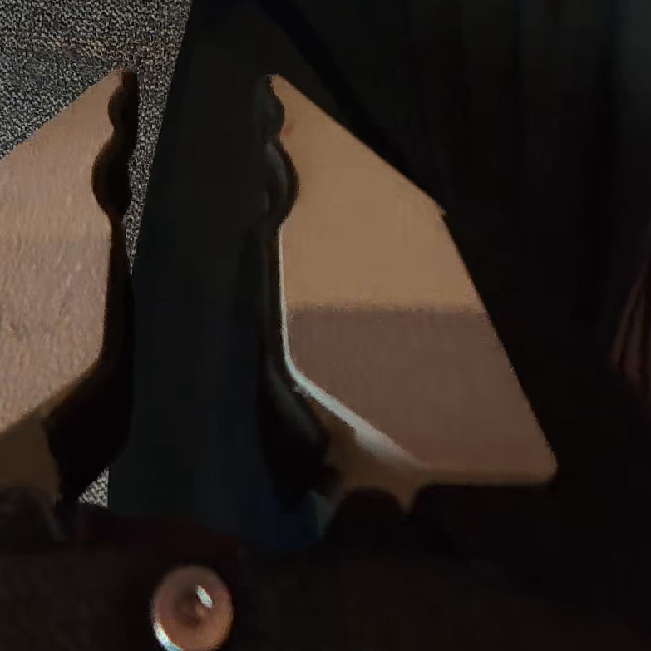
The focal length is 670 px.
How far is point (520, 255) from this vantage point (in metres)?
0.168

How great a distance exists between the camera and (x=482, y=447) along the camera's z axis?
74mm

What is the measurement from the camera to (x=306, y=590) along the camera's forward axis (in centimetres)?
5.9

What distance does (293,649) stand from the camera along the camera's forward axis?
2.21 inches

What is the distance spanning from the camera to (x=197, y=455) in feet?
0.652
